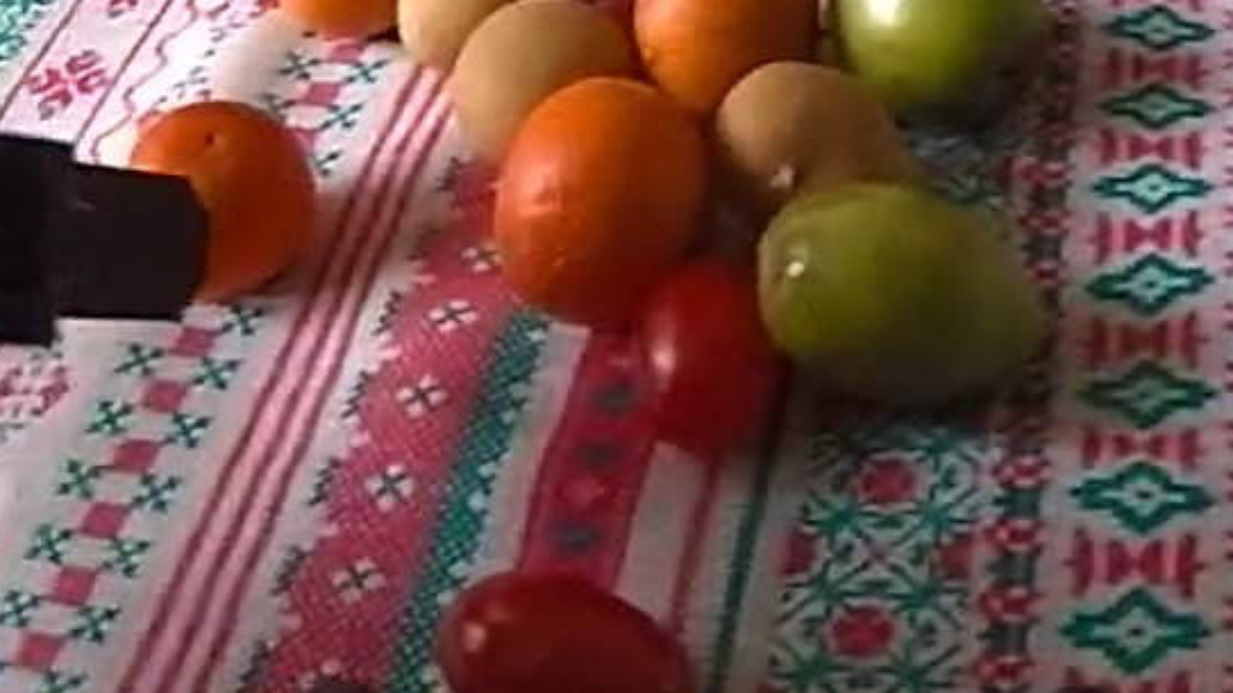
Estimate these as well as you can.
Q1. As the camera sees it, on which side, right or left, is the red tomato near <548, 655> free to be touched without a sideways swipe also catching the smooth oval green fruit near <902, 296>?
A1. Left.

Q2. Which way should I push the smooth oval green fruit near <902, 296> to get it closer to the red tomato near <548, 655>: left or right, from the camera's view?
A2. Left.

